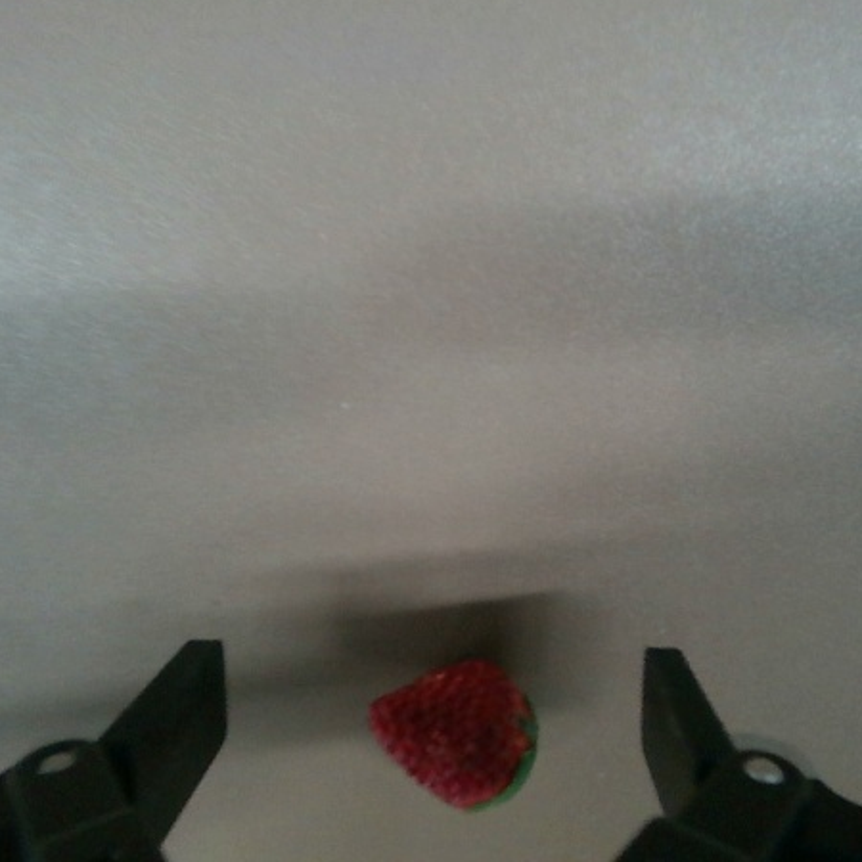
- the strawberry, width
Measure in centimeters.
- 3.0cm
